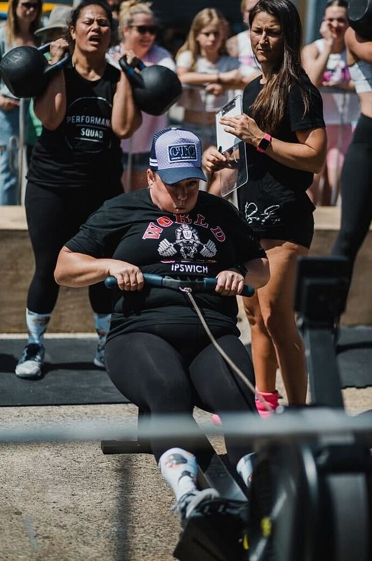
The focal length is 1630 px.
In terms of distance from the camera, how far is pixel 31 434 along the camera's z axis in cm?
332

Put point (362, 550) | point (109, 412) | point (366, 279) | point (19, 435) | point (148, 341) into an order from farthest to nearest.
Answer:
point (366, 279) > point (109, 412) > point (148, 341) > point (362, 550) > point (19, 435)

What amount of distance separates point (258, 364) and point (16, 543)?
2.51 m

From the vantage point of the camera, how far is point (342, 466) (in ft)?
13.1

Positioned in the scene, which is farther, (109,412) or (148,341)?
(109,412)

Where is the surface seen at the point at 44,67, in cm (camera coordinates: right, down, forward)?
(-72, -109, 828)

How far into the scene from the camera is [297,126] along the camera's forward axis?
281 inches

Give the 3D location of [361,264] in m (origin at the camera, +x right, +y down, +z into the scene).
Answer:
(1.21, -0.11, 11.27)

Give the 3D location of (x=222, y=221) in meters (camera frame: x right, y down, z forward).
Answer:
(0.15, -0.24, 6.48)

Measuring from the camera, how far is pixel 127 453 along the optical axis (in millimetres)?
6702

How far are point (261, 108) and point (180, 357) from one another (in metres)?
1.77

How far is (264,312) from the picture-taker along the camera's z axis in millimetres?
7625

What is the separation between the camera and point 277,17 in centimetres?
712

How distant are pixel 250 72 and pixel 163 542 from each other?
724 cm

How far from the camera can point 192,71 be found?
12.7 metres

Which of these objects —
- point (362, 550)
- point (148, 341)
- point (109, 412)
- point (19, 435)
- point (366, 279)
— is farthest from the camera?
point (366, 279)

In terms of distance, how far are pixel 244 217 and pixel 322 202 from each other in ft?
18.0

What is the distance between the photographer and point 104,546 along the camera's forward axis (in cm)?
577

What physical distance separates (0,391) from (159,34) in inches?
537

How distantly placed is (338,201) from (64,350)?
12.0ft

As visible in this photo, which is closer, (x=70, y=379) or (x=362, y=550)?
(x=362, y=550)

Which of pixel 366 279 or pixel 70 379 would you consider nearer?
pixel 70 379

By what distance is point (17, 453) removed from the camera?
736 centimetres
